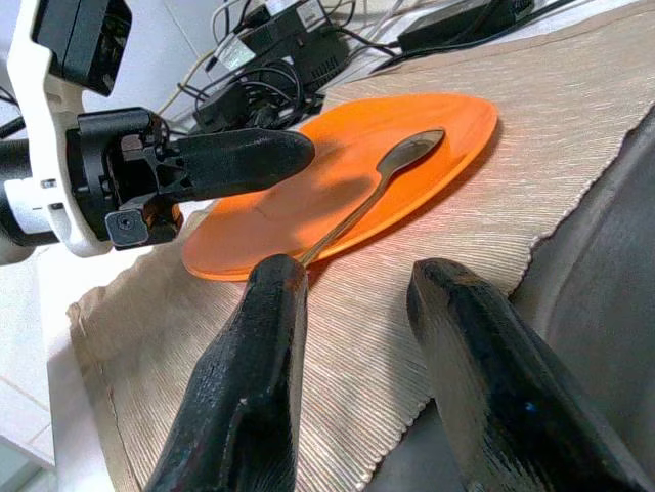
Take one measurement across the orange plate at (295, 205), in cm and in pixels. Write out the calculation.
Physical size ~ 23.4 cm
Edge pixels: (189, 270), (475, 98)
Size in pixels = sqrt((475 - 189)**2 + (270 - 98)**2) = 334 px
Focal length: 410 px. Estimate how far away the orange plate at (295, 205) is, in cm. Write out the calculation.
Distance = focal length * physical size / size in pixels = 410 * 23.4 / 334 = 28.7 cm
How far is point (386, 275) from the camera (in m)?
0.202
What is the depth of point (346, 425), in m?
0.147
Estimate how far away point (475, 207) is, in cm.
20.7
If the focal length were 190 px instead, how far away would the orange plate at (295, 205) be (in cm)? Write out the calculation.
Distance = focal length * physical size / size in pixels = 190 * 23.4 / 334 = 13.3 cm
